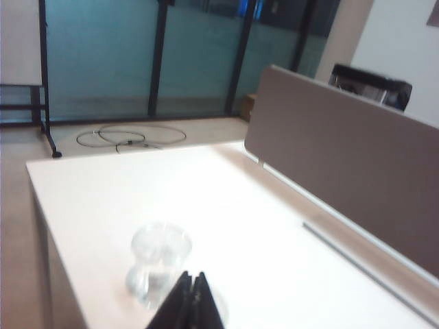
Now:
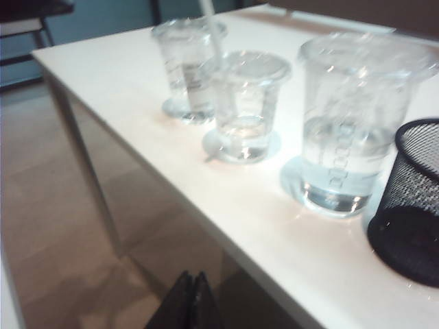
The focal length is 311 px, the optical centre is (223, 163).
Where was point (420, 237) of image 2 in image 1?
out of view
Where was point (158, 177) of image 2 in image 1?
out of view
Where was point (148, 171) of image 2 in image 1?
out of view
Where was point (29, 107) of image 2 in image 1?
[5, 151]
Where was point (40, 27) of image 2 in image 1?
[40, 83]
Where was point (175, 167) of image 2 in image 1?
out of view
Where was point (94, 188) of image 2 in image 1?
[45, 284]
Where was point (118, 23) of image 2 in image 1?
[116, 90]
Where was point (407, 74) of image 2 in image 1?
out of view
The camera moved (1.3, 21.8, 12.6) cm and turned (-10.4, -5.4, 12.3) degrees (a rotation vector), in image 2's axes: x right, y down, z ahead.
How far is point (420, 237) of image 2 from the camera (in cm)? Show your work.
Same point in image 1: out of view, so can't triangulate
Depth by eye ~ 22.9 cm
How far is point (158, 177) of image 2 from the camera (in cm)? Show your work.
Same point in image 1: out of view, so can't triangulate
Depth by eye ~ 36.1 cm
